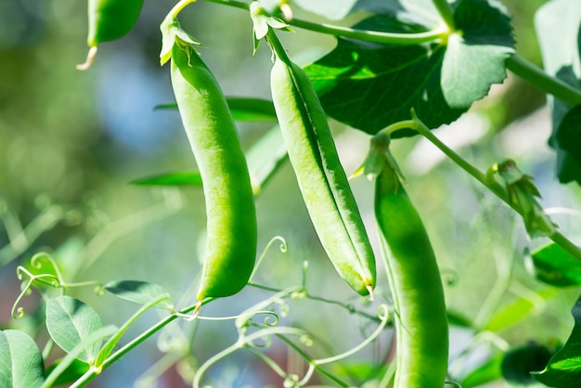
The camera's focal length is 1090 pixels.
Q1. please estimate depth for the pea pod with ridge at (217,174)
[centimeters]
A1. 27.8 centimeters

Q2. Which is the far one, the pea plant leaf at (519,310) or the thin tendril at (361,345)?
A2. the pea plant leaf

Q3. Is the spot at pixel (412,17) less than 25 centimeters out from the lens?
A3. no

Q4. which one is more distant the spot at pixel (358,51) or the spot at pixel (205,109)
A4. the spot at pixel (358,51)

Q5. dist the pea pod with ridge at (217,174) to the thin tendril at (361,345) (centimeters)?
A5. 7.7 centimeters

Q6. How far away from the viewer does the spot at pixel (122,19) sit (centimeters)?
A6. 29.0 centimeters

